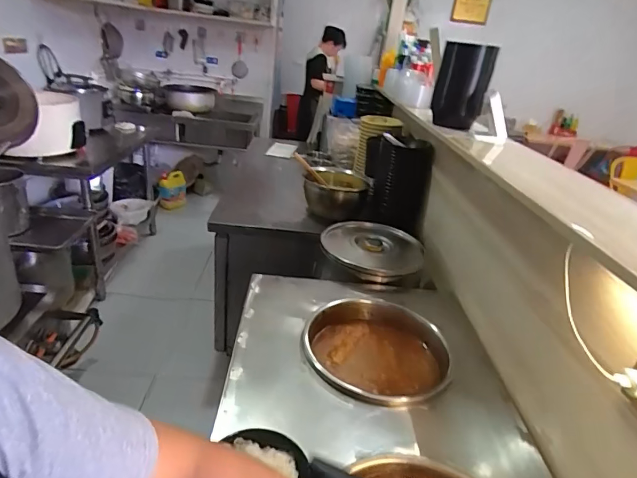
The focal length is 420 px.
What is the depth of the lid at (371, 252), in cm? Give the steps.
Opposite edges: (320, 234), (423, 259)
Actual size ≈ 35.2 cm
Size in the image = √((423 - 320)² + (259 - 234)²) = 106 px
Depth = focal length · actual size / size in the image = 420 · 35.2 / 106 = 139.5 cm
